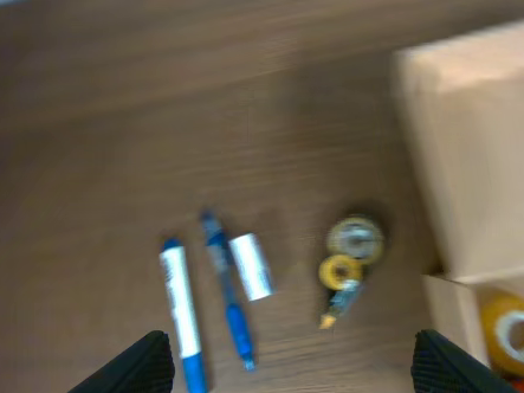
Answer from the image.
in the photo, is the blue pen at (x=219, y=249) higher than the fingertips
yes
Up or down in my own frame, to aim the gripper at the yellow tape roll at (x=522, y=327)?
down
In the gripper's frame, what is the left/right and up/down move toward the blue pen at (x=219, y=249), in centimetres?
left 6.8 centimetres / down 10.5 centimetres
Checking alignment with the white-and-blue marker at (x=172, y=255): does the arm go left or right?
left
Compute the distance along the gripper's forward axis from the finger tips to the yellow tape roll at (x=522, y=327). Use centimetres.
16.1 centimetres
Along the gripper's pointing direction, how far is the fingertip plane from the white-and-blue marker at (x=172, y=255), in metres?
0.216 metres
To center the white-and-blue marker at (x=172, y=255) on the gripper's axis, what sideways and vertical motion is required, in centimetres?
left 11.0 centimetres / down 10.9 centimetres
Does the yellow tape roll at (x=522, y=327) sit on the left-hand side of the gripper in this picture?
no
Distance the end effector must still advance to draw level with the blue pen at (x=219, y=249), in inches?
8.7 inches
